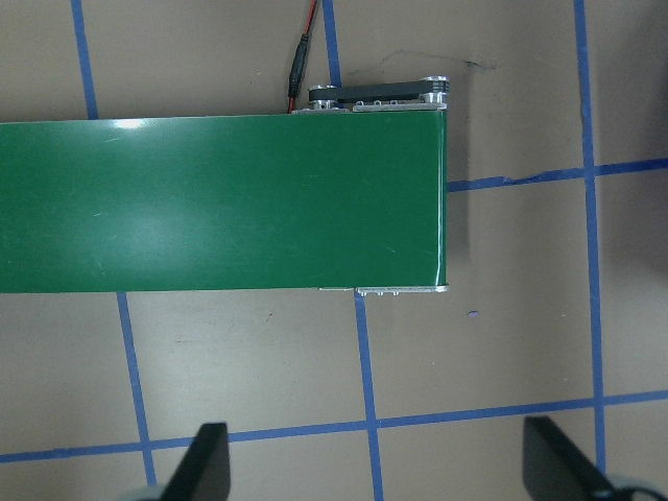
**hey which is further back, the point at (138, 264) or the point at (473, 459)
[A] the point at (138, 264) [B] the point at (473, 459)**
[B]

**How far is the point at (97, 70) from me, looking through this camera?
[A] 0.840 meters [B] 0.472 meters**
[B]

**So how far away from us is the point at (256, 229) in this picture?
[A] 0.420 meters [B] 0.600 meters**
[A]

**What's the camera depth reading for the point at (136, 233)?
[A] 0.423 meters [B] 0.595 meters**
[A]

